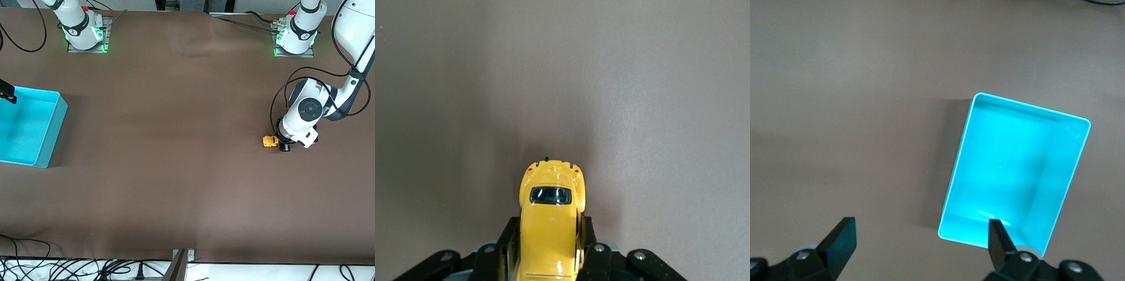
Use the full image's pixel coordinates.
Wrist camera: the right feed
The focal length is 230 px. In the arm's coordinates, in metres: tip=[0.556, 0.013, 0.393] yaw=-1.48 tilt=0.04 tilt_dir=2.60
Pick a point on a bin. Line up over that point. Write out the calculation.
Bin: pixel (1013, 169)
Going straight down, the gripper lands at: (936, 142)
Gap right in the picture ≈ 0.191 m
Gap up in the picture ≈ -0.072 m
Picture right, in the arm's axes = (cos(yaw), sin(yaw)) = (cos(-1.48), sin(-1.48)) = (0.091, -0.996)
Picture up, in the arm's axes = (-sin(yaw), cos(yaw)) = (0.996, 0.091)
Move = gap right × picture right + gap up × picture up = 0.191 × (0.091, -0.996) + (-0.072) × (0.996, 0.091) = (-0.054, -0.197) m
New position = tip + move = (0.556, 0.013) + (-0.054, -0.197) = (0.502, -0.184) m
Distance to move = √((-0.054)² + (-0.197)²) = 0.204 m
Lined up before the move (within 0.02 m)? 0.204 ≥ 0.02, so no
